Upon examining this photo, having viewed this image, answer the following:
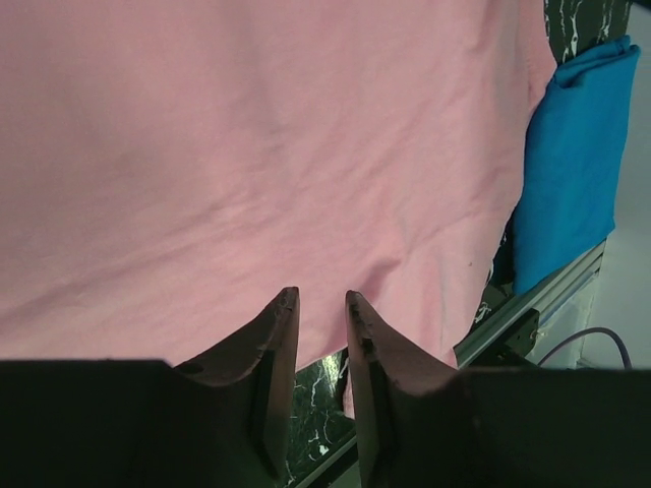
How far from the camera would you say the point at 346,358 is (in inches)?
12.36

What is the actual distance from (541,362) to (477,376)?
0.660m

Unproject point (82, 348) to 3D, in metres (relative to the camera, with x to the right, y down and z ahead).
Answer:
(-0.116, 0.048, 0.186)

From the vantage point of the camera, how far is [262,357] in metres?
0.083

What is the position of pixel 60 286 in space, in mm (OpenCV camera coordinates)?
(-117, 17, 172)

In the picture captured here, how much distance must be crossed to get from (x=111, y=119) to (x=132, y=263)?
66 millimetres

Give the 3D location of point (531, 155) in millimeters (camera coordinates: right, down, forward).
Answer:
(190, -86, 366)

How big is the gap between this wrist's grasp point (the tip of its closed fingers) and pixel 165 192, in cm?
9.5

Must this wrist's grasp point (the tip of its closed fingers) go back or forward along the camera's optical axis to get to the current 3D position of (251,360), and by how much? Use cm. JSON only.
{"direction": "back", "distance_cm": 6.8}

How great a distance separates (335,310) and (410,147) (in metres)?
0.126

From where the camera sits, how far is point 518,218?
15.84 inches

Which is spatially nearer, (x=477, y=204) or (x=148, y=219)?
(x=148, y=219)

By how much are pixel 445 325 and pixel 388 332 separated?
0.310 m

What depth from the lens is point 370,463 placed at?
7.7 cm

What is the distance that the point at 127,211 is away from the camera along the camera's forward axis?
17.9cm

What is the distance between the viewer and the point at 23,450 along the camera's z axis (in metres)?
0.030

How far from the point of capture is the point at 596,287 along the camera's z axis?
657mm

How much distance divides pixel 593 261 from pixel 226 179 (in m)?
0.627

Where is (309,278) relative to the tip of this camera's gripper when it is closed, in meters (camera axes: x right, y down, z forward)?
(-0.009, 0.001, 0.111)

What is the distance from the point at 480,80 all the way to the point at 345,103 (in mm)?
129

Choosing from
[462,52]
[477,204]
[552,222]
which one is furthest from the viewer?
[552,222]

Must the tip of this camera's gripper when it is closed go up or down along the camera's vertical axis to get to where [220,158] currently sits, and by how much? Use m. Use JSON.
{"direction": "up", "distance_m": 0.064}

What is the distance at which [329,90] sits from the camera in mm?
222

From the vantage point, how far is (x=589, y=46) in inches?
15.50

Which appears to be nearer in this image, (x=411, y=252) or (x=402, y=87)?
(x=402, y=87)

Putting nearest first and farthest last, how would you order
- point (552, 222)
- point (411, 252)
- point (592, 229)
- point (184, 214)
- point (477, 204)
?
point (184, 214)
point (411, 252)
point (477, 204)
point (552, 222)
point (592, 229)

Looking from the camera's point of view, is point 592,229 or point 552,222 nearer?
point 552,222
